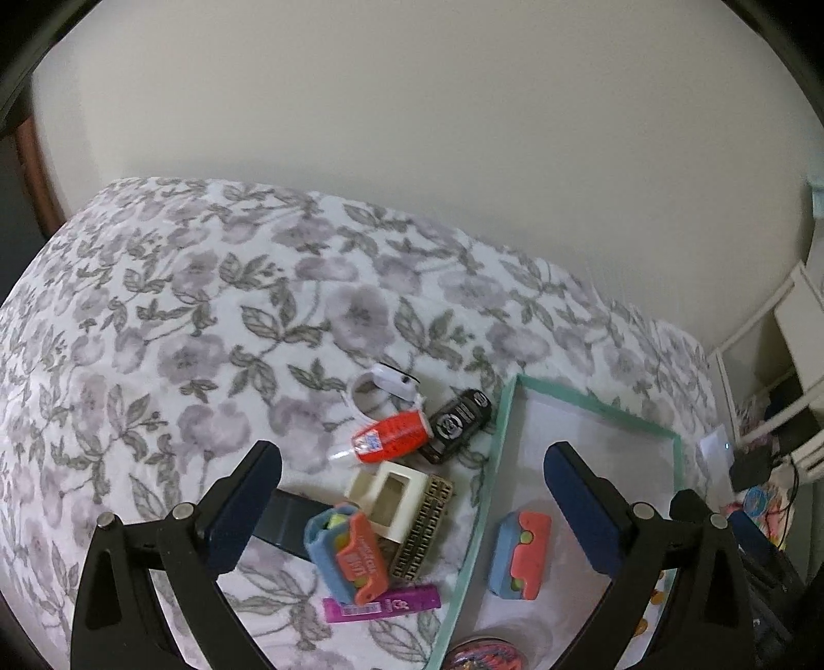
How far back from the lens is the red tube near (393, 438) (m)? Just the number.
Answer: 0.21
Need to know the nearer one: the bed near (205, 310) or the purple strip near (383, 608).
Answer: purple strip
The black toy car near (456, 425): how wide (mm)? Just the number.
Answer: 33
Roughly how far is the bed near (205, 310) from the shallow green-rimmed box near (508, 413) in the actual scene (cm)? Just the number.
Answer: 30
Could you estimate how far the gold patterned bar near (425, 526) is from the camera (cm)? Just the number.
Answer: 20
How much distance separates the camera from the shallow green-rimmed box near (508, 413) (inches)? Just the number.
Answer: 9
